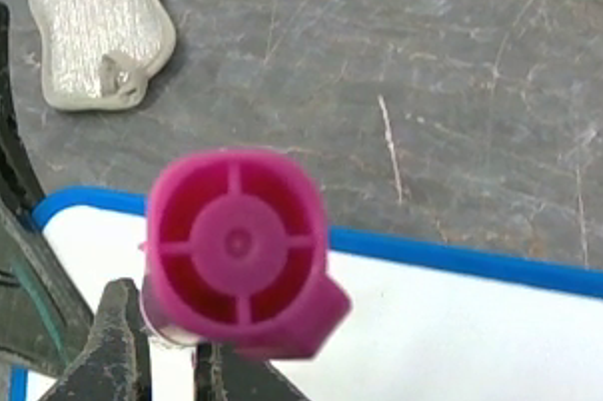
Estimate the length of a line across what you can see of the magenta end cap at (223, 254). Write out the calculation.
Actual size ≈ 1.8 cm
Edge pixels: (146, 254), (326, 254)
Size in pixels = 326 − 146 = 180 px
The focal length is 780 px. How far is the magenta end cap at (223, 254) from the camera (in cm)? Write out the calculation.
Depth = focal length × actual size / size in pixels = 780 × 1.8 / 180 = 7.8 cm
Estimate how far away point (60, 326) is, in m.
0.216
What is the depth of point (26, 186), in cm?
23.7
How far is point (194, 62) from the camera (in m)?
0.470
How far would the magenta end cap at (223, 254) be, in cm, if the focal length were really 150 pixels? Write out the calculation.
Depth = focal length × actual size / size in pixels = 150 × 1.8 / 180 = 1.5 cm
